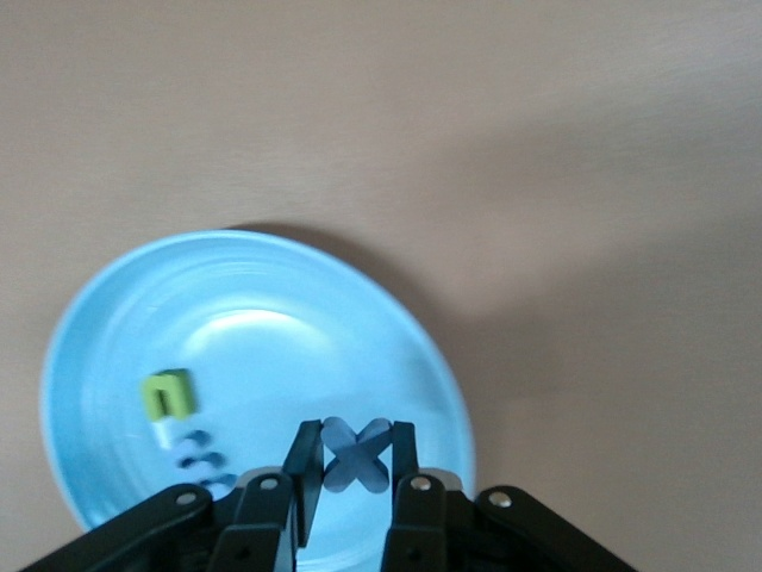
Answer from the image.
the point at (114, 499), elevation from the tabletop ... 1.5 centimetres
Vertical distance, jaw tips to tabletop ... 5.4 centimetres
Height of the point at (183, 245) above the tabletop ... 2.3 centimetres
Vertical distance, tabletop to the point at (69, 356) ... 2.1 centimetres
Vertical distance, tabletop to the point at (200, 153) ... 0.0 centimetres
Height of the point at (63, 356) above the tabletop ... 2.3 centimetres
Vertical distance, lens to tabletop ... 19.8 centimetres
